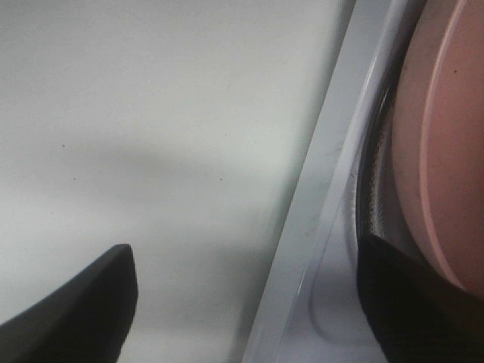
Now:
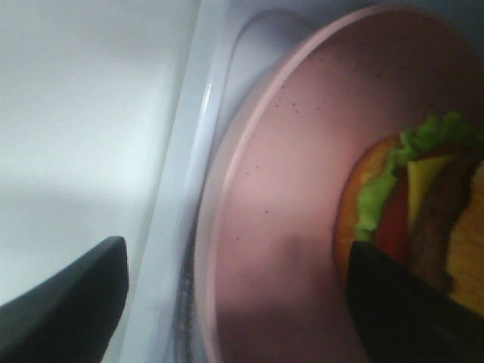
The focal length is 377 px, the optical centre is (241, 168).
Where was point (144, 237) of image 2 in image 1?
[314, 109]
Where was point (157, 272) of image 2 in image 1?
[346, 125]
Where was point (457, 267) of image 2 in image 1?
out of view
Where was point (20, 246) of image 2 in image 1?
[217, 95]
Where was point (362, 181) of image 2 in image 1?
out of view
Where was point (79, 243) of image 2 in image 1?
[262, 102]
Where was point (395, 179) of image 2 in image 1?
out of view
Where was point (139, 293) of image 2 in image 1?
[318, 148]
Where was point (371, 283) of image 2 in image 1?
on the gripper
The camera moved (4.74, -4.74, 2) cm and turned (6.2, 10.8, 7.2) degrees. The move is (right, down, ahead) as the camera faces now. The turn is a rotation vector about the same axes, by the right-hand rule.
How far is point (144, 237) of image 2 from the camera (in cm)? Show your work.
Same point in image 1: (314, 109)
Lens distortion: small
Without the rotation = (314, 109) rotated by (-6.2, -10.8, -7.2) degrees = (237, 147)
Parallax in x = 237 - 144 = 93 px
Pixels from centre = 237 - 241 = -4 px
Depth = (focal length * move right - pixels from centre * move ahead) / parallax = (377 * 4.74 - (-4) * 2) / 93 = (1786.98 - (-8)) / 93 = 1794.98 / 93 = 19.3 cm
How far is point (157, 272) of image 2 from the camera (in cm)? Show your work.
Same point in image 1: (346, 125)
Lens distortion: small
Without the rotation = (346, 125) rotated by (-6.2, -10.8, -7.2) degrees = (269, 159)
Parallax in y = 159 - 272 = -113 px
Pixels from centre = 159 - 168 = -9 px
Depth = (focal length * move down - pixels from centre * move ahead) / parallax = (377 * (-4.74) - (-9) * 2) / (-113) = (-1786.98 - (-18)) / (-113) = -1768.98 / (-113) = 15.7 cm
